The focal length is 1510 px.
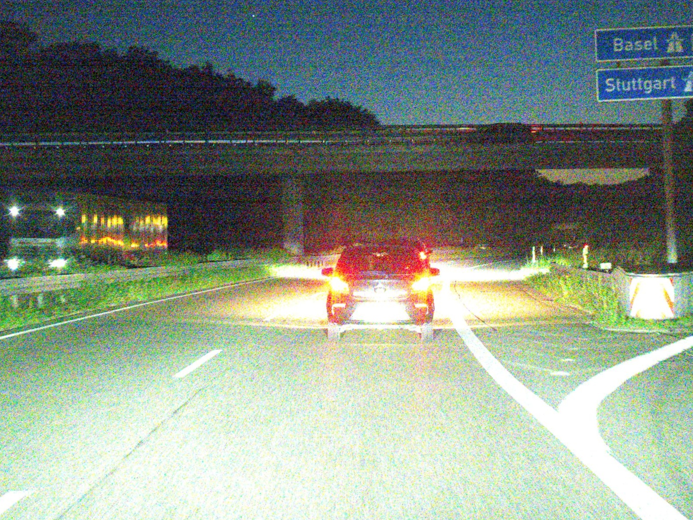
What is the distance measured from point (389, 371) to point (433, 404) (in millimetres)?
3562

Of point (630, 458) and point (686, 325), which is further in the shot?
point (686, 325)

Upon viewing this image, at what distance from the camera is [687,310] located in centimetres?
2663

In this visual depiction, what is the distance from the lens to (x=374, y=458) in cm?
1051

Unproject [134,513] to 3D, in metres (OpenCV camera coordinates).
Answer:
(-1.16, 1.38, 8.30)

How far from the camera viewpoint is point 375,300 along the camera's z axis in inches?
855

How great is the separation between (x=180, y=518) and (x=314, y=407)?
5.51 m

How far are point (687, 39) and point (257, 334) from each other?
46.7 ft

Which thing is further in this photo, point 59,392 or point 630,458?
point 59,392

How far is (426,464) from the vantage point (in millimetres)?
10208

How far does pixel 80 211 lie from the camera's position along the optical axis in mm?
64350

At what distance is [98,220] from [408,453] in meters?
56.7

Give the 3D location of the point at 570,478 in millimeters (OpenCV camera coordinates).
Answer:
(1436, 1394, 9727)

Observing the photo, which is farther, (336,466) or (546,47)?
(546,47)

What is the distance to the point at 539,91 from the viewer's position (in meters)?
34.1

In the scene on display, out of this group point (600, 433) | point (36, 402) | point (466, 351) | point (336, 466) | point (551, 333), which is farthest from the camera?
point (551, 333)

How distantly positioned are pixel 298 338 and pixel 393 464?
13.0 m

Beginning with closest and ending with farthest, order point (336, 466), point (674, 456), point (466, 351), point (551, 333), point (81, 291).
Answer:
point (336, 466), point (674, 456), point (466, 351), point (551, 333), point (81, 291)

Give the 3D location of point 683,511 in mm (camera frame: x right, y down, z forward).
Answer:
(1914, 1418, 8618)

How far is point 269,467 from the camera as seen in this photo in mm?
10027

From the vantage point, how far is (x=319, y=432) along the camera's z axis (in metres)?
11.9

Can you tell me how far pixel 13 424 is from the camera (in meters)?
12.2

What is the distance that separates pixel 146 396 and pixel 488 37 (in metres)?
21.1
